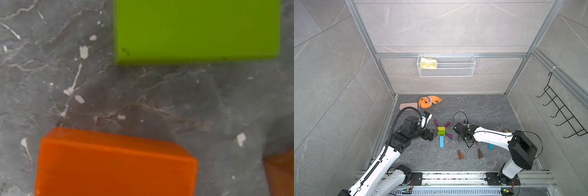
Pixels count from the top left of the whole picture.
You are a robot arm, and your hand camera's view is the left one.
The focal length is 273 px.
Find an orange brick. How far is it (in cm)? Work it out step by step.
Position in the image: (113, 182)
Edges: (36, 173), (194, 191)
Apparent size = sqrt((194 - 36)**2 + (191 - 173)**2) = 159 px
Physical size ~ 5.9 cm
Distance from the camera = focal length * physical size / apparent size = 273 * 5.9 / 159 = 10.1 cm
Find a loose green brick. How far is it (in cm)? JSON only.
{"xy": [197, 17], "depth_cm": 9.9}
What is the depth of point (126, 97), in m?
0.128
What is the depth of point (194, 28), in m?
0.100
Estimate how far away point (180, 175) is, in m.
0.103
